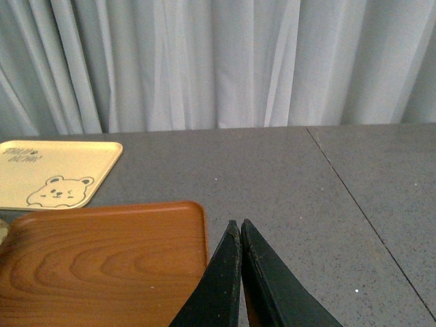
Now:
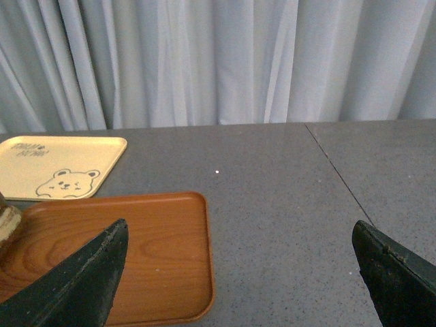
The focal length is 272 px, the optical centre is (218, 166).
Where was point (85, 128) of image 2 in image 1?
[80, 132]
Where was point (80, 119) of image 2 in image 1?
[74, 123]
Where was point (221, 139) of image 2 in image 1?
[220, 144]
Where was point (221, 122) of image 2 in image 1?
[220, 126]
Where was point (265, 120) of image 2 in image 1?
[265, 124]
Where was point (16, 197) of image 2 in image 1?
[5, 207]
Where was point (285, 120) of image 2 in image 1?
[286, 124]
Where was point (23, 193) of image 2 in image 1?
[13, 202]
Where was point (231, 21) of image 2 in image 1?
[231, 22]
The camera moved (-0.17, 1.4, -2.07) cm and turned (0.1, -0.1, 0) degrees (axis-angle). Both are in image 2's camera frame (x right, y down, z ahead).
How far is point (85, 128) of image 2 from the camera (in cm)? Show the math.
Match in image 1: (80, 132)
Lens distortion: small
Corrected for the turn = (80, 132) rotated by (-0.1, 0.1, 0) degrees = (81, 133)
Parallax in y = 133 - 128 = 5 px, too small to triangulate
Estimated depth ≈ 71.6 cm
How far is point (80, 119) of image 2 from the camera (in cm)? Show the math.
Match in image 1: (74, 123)
Lens distortion: small
Corrected for the turn = (74, 123) rotated by (-0.1, 0.1, 0) degrees = (75, 124)
Parallax in x = 75 - 80 = -5 px, too small to triangulate
Estimated depth ≈ 69.8 cm
